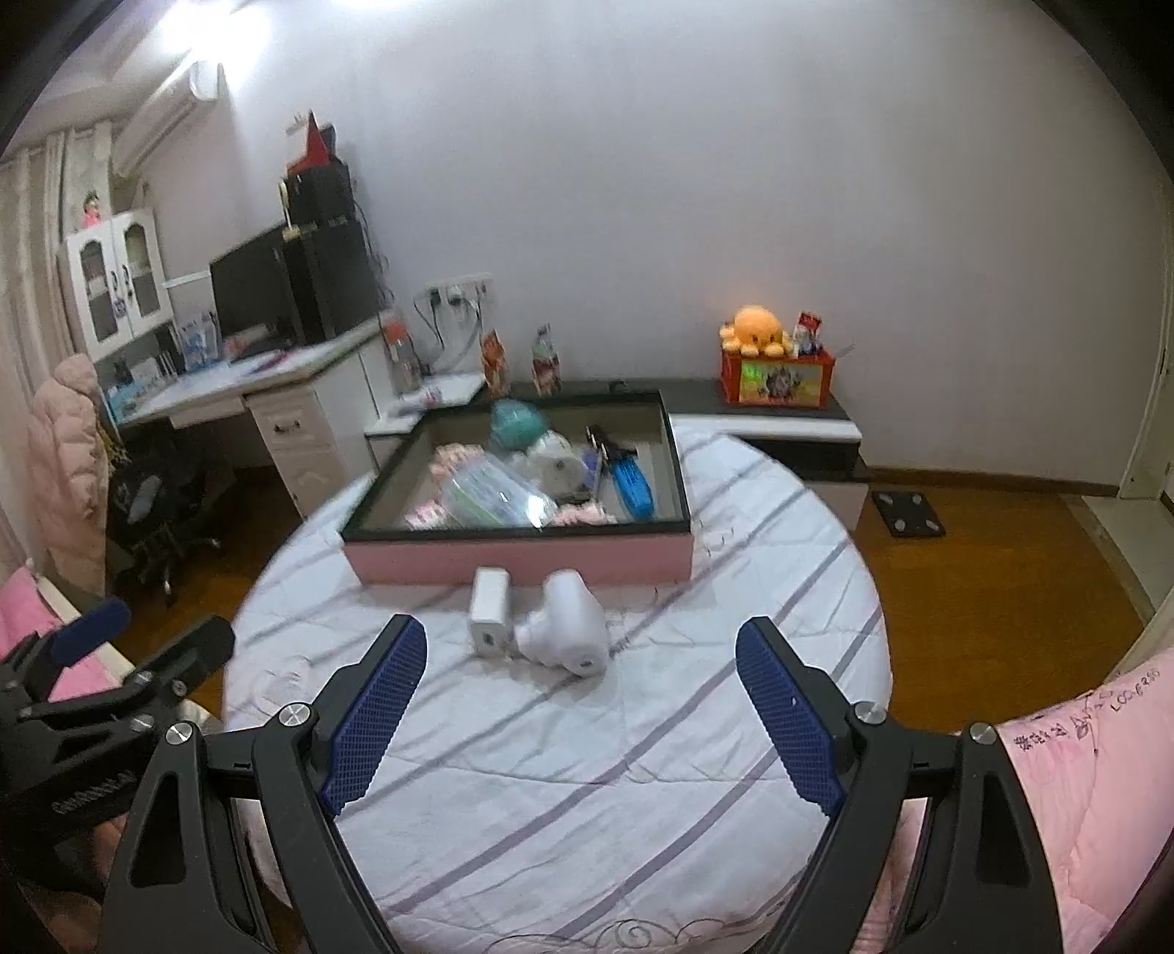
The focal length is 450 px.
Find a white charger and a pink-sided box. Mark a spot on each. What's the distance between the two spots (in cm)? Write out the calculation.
White charger: pixel (491, 627), depth ≈ 28.5 cm
Pink-sided box: pixel (385, 551), depth ≈ 33.9 cm
Gap in the image plane ≈ 10.6 cm
Depth gap = 33.9 − 28.5 = 5.4 cm
Total distance = √(gap in the image plane² + depth gap²) = √(10.6² + 5.4²) = 11.9 cm
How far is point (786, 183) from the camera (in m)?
1.002
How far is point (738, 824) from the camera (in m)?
0.185
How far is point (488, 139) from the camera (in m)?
1.049
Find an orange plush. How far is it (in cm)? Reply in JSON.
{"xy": [756, 332], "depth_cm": 113.1}
